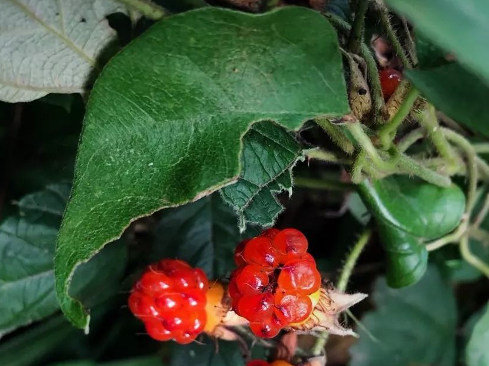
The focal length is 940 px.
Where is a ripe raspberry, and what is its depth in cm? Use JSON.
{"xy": [274, 281], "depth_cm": 11.4}
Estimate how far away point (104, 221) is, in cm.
10.8
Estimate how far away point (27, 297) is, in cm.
14.2
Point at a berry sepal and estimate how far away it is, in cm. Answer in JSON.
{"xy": [329, 313], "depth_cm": 12.1}
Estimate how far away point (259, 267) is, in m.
0.115
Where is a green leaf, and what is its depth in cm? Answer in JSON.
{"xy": [188, 116], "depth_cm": 10.9}
